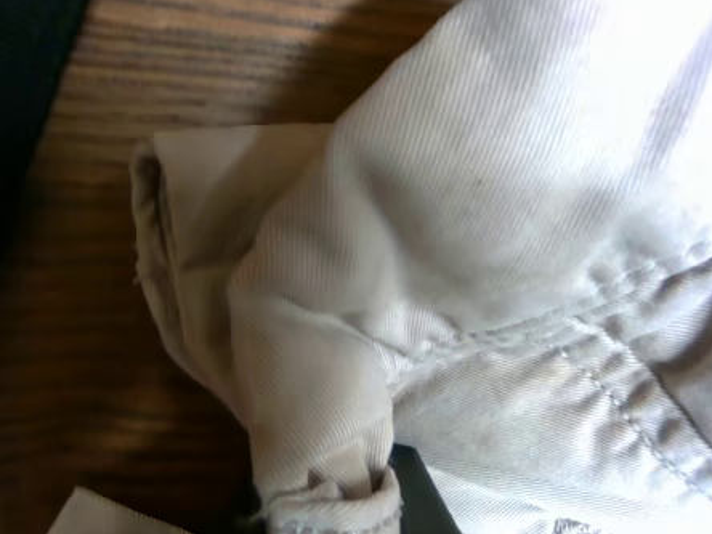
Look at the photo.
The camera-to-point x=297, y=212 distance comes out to 3.6 inches.
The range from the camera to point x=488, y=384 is 4.2 inches.
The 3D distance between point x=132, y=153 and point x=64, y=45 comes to 0.8 inches.
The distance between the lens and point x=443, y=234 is 3.8 inches.
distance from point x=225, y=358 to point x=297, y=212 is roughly 1.1 inches
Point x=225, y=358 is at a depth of 3.6 inches.
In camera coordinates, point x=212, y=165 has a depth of 3.6 inches.
